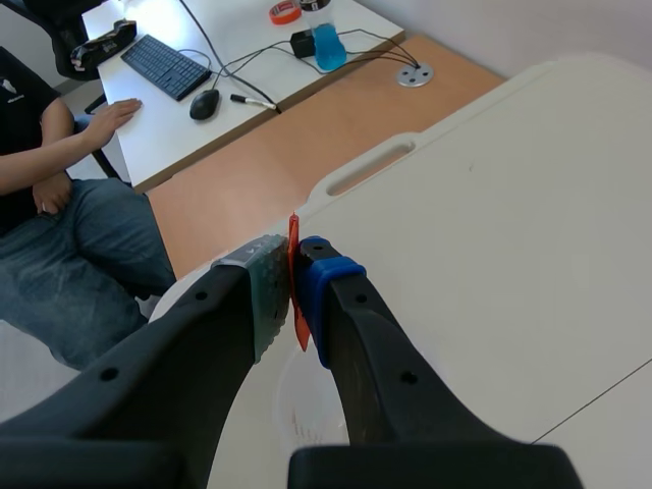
Q1. The keyboard at (168, 66) vs point (620, 72): is the first one nearer the camera?
A1. no

Q2. Point (219, 203) vs the person at (62, 193): is the first one nearer the camera?
A2. yes

Q3. Point (128, 34) vs point (99, 309): is the first one nearer the camera?
A3. no

Q4. Point (393, 92) vs point (423, 334): is the first one nearer the camera?
A4. no

Q5. How far from the camera would you say point (31, 391) is?
A5. It's 1.474m away.

Q6. distance the person at (62, 193) and point (219, 203)
A6. My estimate is 0.586m.

